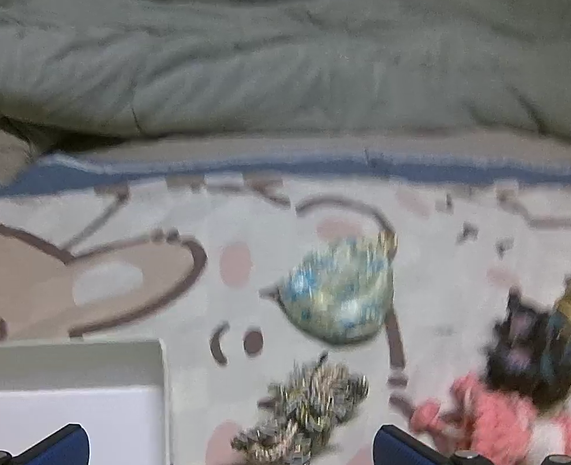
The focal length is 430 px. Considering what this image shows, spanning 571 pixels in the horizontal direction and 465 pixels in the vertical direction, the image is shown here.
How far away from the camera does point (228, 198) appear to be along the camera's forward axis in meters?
0.418

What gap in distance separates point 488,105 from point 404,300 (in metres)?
0.483

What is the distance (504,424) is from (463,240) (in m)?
0.229

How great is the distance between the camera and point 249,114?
1.926 ft

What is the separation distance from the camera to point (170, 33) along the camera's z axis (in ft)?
1.990

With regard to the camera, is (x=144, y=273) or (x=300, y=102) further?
(x=300, y=102)

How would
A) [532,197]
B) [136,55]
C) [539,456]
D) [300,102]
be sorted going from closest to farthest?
[539,456]
[532,197]
[136,55]
[300,102]

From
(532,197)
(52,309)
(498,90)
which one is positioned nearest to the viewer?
(52,309)

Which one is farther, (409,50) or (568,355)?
(409,50)

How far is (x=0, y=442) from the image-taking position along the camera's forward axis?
21.6cm

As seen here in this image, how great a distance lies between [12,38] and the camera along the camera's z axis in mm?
469

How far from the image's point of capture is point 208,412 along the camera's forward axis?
0.254 meters

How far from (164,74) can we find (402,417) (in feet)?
1.690

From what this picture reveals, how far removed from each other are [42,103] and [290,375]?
47.2 centimetres

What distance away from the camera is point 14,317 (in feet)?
1.022

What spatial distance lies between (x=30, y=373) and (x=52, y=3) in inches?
25.44

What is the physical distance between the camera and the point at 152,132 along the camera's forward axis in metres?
0.574

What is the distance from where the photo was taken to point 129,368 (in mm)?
255

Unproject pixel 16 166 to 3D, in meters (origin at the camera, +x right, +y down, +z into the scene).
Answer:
(-0.357, -0.108, 0.503)

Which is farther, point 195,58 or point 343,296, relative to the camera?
point 195,58

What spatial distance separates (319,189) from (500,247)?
19.6 cm

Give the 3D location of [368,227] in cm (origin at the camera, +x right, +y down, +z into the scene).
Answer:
(7.8, -0.6, 40.7)

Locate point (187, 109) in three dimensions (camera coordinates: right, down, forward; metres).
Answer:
(-0.127, -0.172, 0.564)
